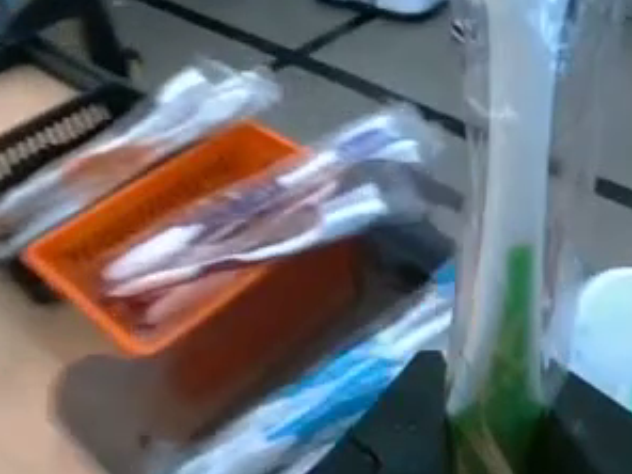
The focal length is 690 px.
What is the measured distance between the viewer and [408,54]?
2295mm

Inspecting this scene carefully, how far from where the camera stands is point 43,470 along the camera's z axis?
346mm

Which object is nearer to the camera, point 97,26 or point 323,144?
point 323,144

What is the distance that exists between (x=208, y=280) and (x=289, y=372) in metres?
0.063

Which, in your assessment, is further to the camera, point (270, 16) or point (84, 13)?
point (270, 16)

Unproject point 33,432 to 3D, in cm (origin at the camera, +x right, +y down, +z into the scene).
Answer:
(-14.0, 9.9, 36.3)

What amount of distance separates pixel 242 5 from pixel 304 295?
250.9 cm

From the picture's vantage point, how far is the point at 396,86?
7.068 ft

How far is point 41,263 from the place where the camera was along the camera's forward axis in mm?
368

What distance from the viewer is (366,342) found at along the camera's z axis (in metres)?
0.283

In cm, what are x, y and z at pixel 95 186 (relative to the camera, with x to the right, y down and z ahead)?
(-12.4, -2.8, 41.2)

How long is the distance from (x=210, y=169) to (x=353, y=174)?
4.45 inches

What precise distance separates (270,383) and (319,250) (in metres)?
0.073

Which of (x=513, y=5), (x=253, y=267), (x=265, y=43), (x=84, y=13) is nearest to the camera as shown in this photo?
(x=513, y=5)

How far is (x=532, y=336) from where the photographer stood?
0.257 ft

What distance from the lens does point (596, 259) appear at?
4.934 feet

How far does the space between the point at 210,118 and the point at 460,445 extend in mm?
353

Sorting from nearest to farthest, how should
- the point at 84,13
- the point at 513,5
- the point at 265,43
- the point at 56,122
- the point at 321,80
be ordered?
the point at 513,5 → the point at 56,122 → the point at 84,13 → the point at 321,80 → the point at 265,43

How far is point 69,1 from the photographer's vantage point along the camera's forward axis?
66.6 centimetres

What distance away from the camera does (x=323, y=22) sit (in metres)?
2.521

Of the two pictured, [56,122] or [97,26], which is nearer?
[56,122]

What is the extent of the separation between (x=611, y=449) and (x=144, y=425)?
0.277 m

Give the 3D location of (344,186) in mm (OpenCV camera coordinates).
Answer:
(16, -25, 352)
